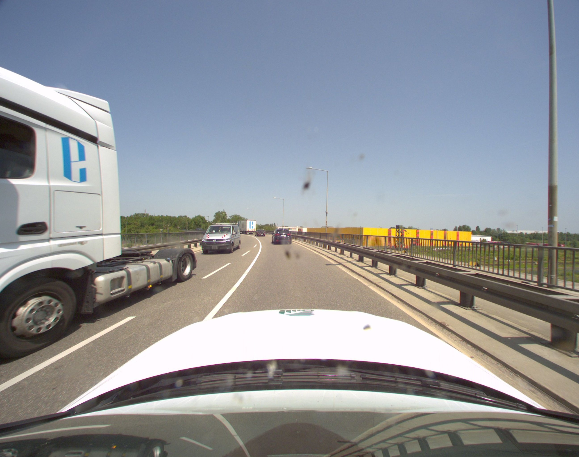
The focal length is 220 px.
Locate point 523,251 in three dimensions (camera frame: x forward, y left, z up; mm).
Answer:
(5493, -5843, -606)

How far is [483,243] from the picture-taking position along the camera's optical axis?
644cm

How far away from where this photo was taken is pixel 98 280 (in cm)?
368

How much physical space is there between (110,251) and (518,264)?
918 centimetres

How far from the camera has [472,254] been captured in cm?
688

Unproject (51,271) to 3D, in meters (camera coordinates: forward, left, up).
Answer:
(2.88, 3.21, -0.58)

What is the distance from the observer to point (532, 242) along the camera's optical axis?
17.0 feet

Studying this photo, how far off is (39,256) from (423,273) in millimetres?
6272

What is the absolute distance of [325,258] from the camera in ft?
35.6

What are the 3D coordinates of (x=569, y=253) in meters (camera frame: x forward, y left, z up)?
(4.51, -5.73, -0.54)

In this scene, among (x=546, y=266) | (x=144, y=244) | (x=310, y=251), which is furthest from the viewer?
(x=310, y=251)

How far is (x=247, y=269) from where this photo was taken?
322 inches

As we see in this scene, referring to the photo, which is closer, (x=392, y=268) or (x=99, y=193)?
(x=99, y=193)

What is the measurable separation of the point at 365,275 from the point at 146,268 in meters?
5.67

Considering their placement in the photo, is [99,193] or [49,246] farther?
[99,193]

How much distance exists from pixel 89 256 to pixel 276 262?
6902 millimetres

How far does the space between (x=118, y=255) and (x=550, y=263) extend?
9.17 m

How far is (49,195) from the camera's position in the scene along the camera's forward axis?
2.90 metres

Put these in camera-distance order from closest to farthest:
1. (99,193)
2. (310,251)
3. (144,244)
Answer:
(99,193) → (144,244) → (310,251)

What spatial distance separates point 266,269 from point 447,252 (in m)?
6.66

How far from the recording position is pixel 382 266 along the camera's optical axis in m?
7.64

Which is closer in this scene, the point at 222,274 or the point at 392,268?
the point at 392,268

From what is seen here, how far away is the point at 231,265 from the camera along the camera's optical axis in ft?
29.3
